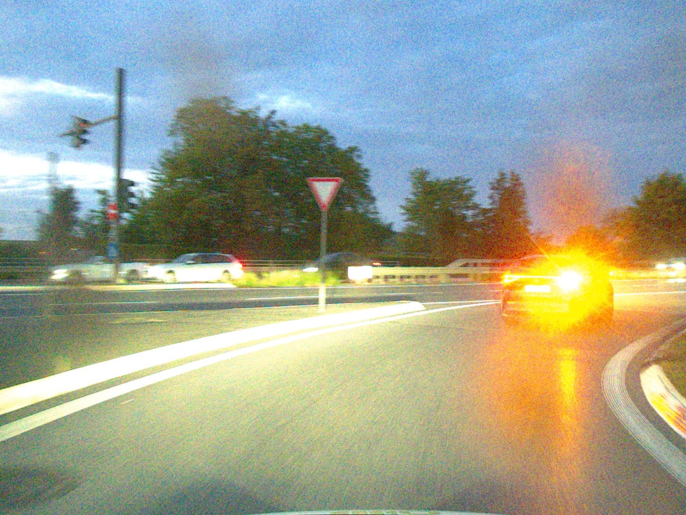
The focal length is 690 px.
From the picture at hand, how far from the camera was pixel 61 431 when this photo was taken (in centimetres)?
586

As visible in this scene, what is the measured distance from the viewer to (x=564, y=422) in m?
6.72

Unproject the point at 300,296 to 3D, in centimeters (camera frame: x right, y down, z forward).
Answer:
(-144, 125, 2340)

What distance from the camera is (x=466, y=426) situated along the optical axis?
6.59 meters

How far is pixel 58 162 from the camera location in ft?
43.0

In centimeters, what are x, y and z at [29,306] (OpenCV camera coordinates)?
(-811, 121, 1798)

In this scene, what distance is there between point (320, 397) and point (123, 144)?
18.7 metres

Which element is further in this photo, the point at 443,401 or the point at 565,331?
the point at 565,331

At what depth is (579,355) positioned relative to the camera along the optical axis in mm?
11410

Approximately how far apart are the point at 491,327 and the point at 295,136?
44276mm

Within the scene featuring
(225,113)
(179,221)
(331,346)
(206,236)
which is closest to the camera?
(331,346)

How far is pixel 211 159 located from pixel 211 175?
144 cm

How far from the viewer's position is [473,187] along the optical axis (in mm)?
77275

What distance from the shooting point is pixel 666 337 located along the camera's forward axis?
14.3 meters

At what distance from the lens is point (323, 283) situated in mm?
29886

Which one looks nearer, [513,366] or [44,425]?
[44,425]

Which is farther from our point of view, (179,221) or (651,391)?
(179,221)

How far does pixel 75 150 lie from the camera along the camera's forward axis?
27816 millimetres

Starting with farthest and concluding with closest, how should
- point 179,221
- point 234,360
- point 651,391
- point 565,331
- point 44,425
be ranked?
point 179,221, point 565,331, point 234,360, point 651,391, point 44,425

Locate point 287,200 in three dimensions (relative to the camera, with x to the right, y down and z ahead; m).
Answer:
(-4.38, -4.29, 54.27)

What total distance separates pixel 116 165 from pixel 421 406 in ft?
63.0

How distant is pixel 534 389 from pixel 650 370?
2273 mm

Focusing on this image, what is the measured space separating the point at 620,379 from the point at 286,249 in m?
57.3
